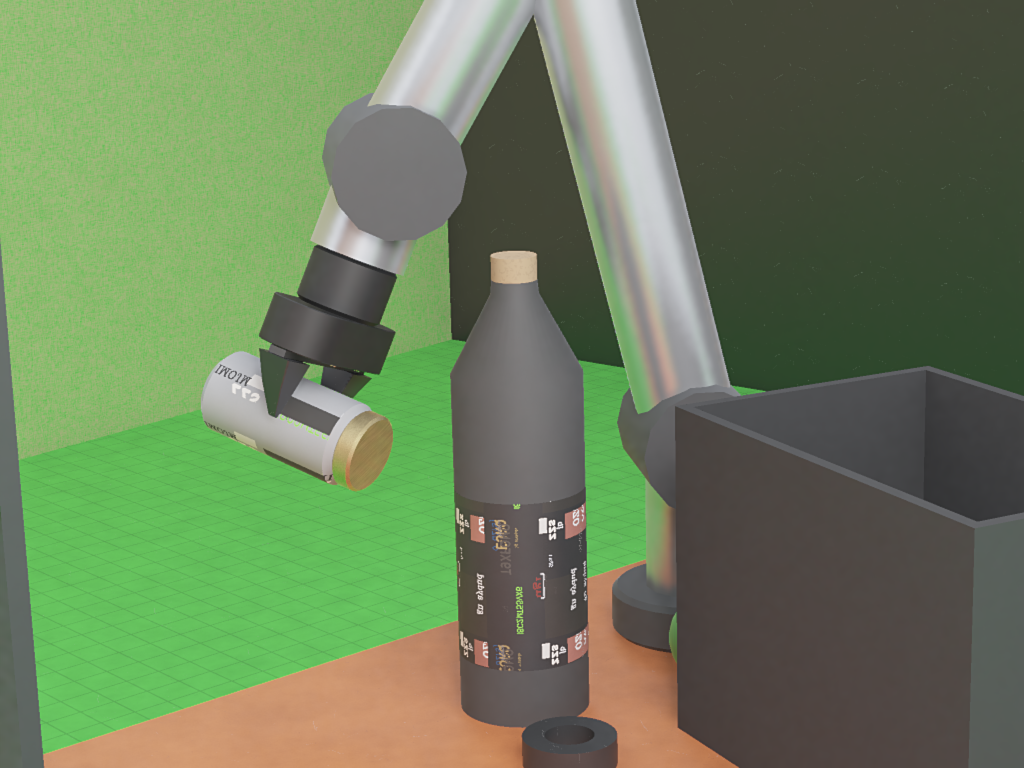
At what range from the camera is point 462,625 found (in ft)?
4.808

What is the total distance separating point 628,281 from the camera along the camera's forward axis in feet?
5.029

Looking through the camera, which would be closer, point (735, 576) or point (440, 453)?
point (735, 576)

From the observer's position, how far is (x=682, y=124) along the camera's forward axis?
478.2cm

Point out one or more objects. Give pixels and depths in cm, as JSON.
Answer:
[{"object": "bottle", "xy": [520, 508], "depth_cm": 141.7}, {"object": "jar", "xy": [302, 427], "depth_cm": 151.2}]

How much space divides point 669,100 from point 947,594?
145.85 inches

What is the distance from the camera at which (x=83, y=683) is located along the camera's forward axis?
3.202m

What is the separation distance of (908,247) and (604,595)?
2904 mm

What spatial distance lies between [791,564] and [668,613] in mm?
285

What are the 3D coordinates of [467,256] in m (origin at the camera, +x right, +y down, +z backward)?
(-0.107, -0.307, -5.272)

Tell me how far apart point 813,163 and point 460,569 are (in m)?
3.252

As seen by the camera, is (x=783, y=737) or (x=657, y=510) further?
(x=657, y=510)

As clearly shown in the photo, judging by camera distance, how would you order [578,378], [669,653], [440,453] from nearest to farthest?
1. [578,378]
2. [669,653]
3. [440,453]

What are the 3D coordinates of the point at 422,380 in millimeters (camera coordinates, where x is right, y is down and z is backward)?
(-203, -8, -4959)

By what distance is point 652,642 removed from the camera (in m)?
1.581

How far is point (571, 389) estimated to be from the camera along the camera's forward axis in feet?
4.648

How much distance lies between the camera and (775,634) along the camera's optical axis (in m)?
1.322

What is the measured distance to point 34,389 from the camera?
4402mm
